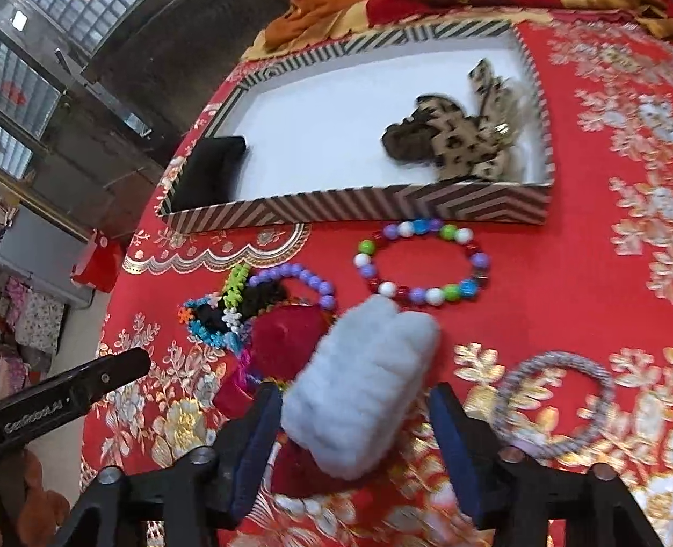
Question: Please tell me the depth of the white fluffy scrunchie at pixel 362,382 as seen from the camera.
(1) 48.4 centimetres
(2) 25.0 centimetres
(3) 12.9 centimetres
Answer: 3

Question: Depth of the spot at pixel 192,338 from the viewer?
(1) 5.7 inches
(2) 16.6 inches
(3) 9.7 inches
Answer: 3

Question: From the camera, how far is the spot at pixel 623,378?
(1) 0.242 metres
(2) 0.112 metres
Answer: 2

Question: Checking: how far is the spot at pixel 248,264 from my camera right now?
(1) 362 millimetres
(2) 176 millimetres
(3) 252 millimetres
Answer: 3

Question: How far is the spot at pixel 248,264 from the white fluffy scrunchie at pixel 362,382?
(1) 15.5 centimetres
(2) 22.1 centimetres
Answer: 1

